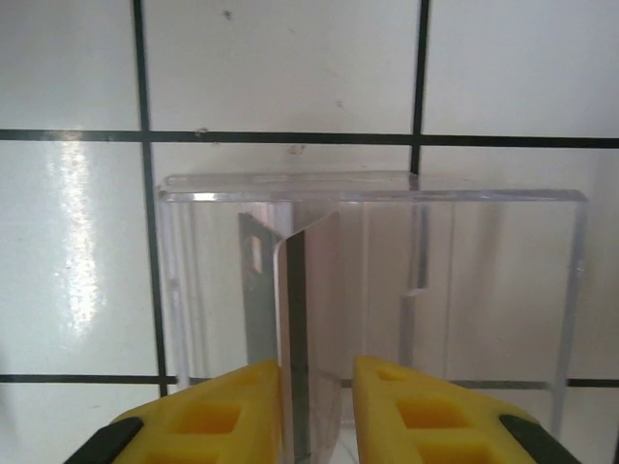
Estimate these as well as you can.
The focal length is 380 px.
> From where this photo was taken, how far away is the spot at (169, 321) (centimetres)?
About 15.5 centimetres from the camera.
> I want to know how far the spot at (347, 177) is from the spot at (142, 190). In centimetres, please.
approx 7.8 centimetres
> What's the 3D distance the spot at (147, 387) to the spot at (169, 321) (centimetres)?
Just about 3.2 centimetres.
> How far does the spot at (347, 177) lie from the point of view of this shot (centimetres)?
Roughly 14.4 centimetres from the viewpoint.
